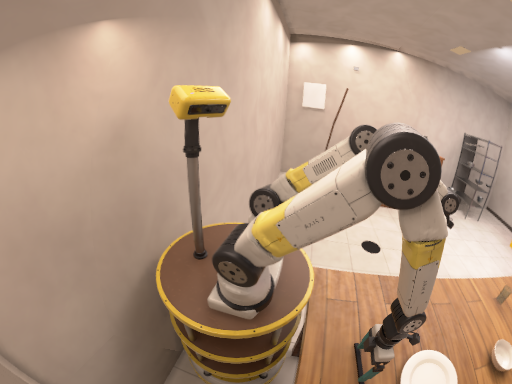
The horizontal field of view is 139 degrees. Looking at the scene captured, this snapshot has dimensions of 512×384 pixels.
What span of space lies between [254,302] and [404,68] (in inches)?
188.30

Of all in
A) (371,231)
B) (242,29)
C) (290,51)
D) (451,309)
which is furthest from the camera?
(290,51)

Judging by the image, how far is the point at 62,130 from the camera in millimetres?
342

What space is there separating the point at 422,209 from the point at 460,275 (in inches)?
111.38

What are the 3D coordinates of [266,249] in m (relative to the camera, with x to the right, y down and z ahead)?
(0.019, 0.106, 0.380)

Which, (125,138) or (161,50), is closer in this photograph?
(125,138)

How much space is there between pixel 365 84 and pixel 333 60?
0.786 m

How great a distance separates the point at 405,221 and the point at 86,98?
0.723 meters

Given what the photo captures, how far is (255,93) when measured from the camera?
6.056 ft

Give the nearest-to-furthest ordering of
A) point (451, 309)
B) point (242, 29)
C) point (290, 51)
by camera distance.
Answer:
point (451, 309), point (242, 29), point (290, 51)

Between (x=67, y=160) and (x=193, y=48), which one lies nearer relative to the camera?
(x=67, y=160)

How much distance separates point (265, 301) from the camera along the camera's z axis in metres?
0.524

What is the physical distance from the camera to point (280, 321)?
1.704 feet

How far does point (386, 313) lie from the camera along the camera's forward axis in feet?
2.031

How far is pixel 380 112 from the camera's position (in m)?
3.520

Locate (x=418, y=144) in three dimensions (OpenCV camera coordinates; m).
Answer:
(0.183, -0.054, 0.185)

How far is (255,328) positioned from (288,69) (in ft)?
14.108

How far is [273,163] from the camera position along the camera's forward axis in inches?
136.73

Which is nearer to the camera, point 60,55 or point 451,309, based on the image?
point 60,55

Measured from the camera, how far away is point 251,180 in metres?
2.221

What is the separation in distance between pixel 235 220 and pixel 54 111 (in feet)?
5.443

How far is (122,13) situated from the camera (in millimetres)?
376

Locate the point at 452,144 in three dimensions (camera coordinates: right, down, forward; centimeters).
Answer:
(440.7, -106.5, 318.8)
